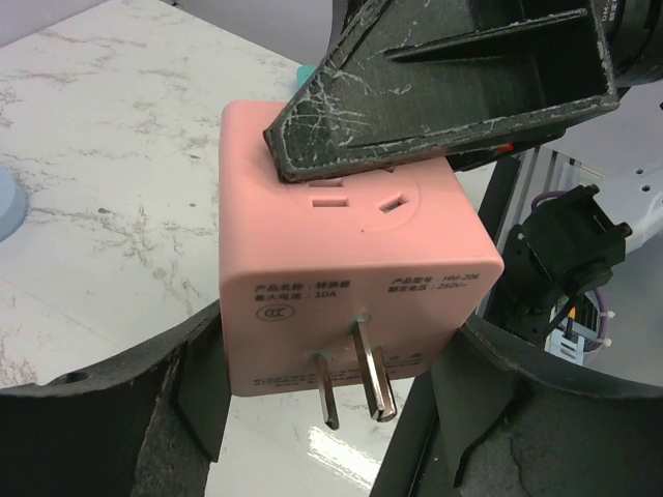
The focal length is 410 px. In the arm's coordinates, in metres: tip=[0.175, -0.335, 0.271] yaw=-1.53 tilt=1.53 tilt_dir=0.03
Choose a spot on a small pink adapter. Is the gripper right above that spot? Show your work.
Small pink adapter: pixel (353, 274)
Where the gripper would land: (333, 300)
Offset right in the image ≈ -0.004 m
Offset up in the image ≈ -0.030 m, after correcting for the viewing angle (in raw pixels, the point is above the landing spot)
Image right, in the arm's axes = (cos(yaw), sin(yaw)) = (cos(-1.53), sin(-1.53)) = (0.041, -0.999)
Image up, in the arm's axes = (-sin(yaw), cos(yaw)) = (0.999, 0.041)
Move = offset right × image right + offset up × image up = -0.004 × (0.041, -0.999) + (-0.030) × (0.999, 0.041) = (-0.030, 0.003) m
New position = tip + move = (0.175, -0.335) + (-0.030, 0.003) = (0.145, -0.332) m
Length of the move = √((-0.030)² + 0.003²) = 0.030 m
Lined up (within 0.02 m)? 0.030 ≥ 0.02, so no
